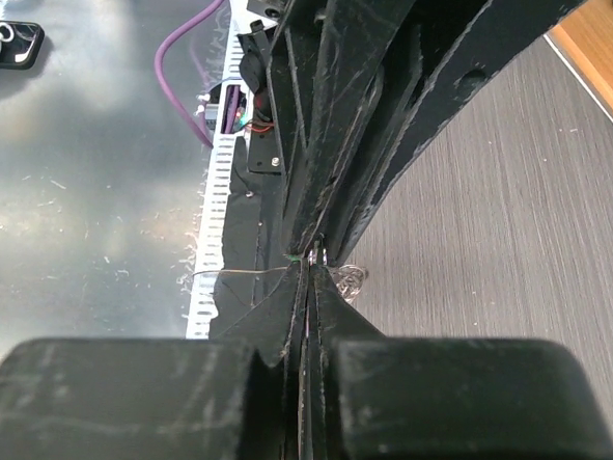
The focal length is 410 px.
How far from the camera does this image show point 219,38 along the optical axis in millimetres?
575

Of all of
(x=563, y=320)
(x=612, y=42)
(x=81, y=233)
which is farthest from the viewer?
(x=612, y=42)

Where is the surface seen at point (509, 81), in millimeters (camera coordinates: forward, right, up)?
(555, 284, 208)

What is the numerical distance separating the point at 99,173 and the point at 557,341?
1.846 ft

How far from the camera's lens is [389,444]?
29 millimetres

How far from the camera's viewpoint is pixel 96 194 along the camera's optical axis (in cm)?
48.9

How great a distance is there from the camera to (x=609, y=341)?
431mm

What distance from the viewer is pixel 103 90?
54.4 centimetres

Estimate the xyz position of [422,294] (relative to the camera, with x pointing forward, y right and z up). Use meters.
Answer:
(0.450, 0.129, -0.071)

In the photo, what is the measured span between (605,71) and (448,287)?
39.6cm

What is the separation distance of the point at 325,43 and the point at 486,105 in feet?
1.689

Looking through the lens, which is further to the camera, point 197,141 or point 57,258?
point 197,141

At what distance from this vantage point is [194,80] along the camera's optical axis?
21.70 inches

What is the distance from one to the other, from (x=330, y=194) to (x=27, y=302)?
44.9cm

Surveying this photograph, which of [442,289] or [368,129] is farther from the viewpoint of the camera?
[442,289]

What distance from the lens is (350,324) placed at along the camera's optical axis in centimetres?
8.8

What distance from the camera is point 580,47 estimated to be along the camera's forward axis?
56.4 centimetres
